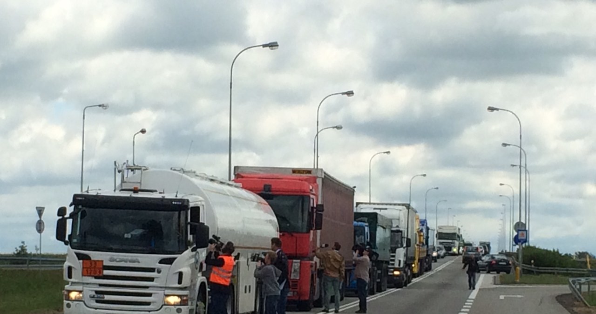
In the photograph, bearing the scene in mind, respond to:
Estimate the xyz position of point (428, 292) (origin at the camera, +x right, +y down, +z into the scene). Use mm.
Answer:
(4842, 5049, 43344)

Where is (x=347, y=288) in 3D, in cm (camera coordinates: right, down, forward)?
(161, 429, 3809)

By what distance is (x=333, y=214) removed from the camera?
3250 centimetres

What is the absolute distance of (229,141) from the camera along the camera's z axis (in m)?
39.9

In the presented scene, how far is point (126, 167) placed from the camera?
21219 mm

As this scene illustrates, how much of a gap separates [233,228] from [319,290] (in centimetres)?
909

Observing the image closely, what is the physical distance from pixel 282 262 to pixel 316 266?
277 inches

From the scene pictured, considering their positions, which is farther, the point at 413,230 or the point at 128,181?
the point at 413,230

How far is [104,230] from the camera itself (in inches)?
740

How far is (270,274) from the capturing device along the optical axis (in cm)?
2183

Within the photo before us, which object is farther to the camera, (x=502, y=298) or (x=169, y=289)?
(x=502, y=298)

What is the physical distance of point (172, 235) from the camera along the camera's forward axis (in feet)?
62.1

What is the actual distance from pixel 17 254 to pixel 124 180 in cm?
5249

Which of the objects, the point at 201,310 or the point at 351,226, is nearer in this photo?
the point at 201,310

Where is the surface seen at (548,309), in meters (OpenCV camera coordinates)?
(7.12, 4.32, 33.09)

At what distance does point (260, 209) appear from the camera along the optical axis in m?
25.3

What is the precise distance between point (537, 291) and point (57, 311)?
2482cm

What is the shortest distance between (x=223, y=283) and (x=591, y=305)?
56.5 feet

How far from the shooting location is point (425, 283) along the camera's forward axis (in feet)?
182

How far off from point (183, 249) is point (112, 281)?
1.25 metres

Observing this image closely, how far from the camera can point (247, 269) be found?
23.1 metres

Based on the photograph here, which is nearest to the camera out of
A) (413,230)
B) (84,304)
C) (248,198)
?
(84,304)

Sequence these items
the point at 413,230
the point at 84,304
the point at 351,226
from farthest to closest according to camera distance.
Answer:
the point at 413,230 > the point at 351,226 > the point at 84,304
